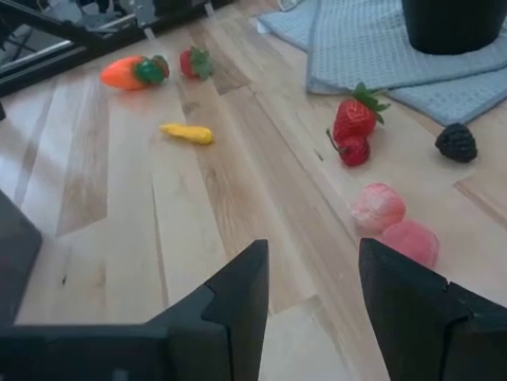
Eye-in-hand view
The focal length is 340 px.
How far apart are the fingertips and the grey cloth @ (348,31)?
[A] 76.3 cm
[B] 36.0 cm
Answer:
B
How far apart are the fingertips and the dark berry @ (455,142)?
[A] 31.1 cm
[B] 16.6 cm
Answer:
B
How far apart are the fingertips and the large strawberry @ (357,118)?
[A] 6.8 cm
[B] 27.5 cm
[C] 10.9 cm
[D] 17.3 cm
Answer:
D
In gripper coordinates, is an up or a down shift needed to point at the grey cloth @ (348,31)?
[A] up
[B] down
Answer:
A
